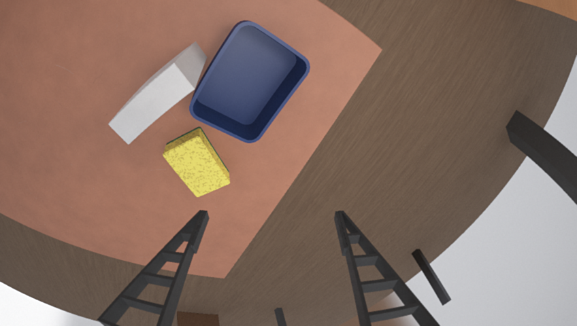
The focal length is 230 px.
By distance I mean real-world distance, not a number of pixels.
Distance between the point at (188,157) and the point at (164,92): 196mm
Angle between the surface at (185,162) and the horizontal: 0 degrees
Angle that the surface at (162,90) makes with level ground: 0 degrees
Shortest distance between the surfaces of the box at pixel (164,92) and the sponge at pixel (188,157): 82mm
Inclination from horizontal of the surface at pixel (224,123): 90 degrees
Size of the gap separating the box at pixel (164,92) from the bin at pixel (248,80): 9mm
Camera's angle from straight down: 39 degrees
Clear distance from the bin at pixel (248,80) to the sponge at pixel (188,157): 34mm
